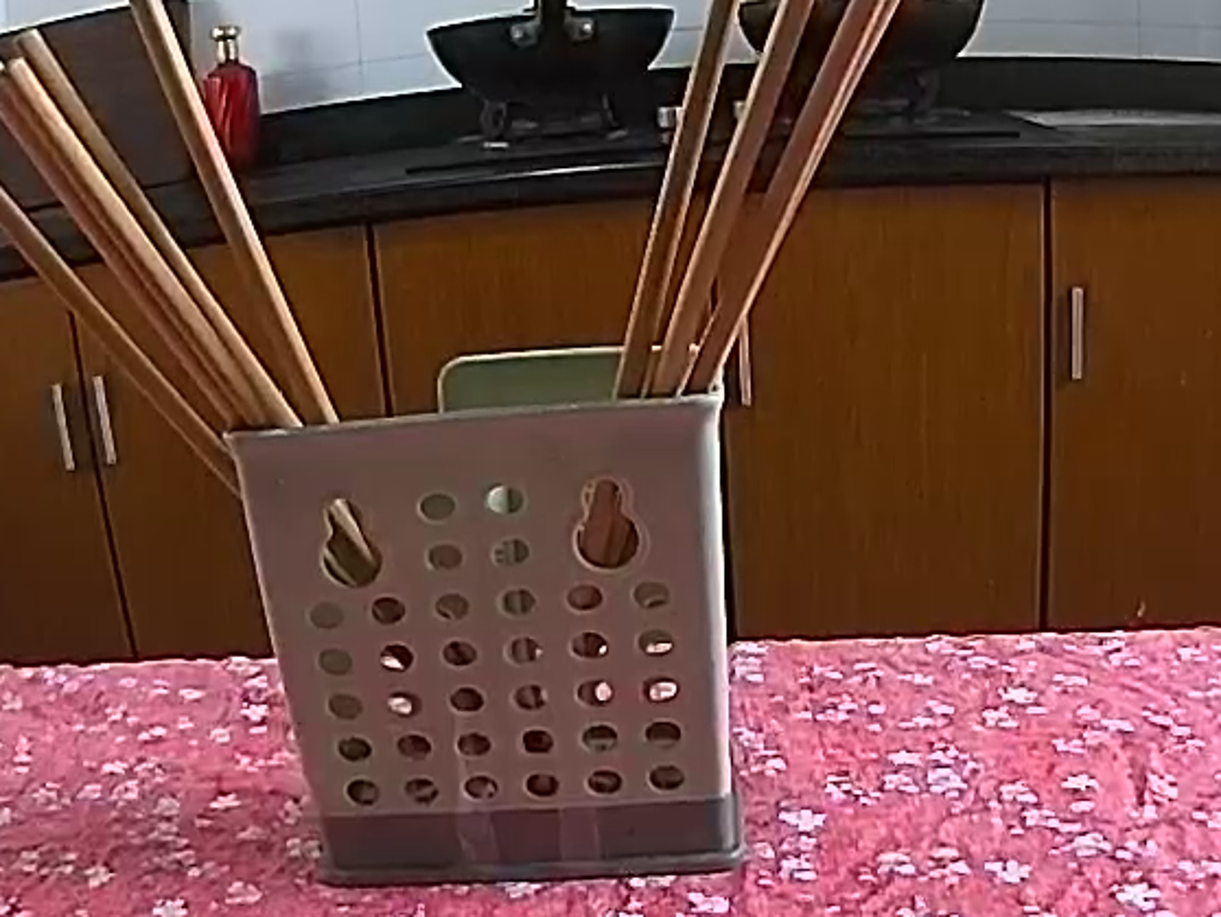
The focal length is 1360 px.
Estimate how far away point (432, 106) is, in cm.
184.0
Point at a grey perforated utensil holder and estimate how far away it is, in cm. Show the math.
Location: (502, 703)
Opposite edges: (279, 658), (725, 630)
Size in the image = sqrt((725 - 279)**2 + (658 - 630)**2) = 447 px
Real size ~ 12.5 cm
Distance from the camera = focal length * real size / size in the image = 1360 * 12.5 / 447 = 38.0 cm
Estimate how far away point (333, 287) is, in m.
1.415
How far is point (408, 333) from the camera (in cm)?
144.2
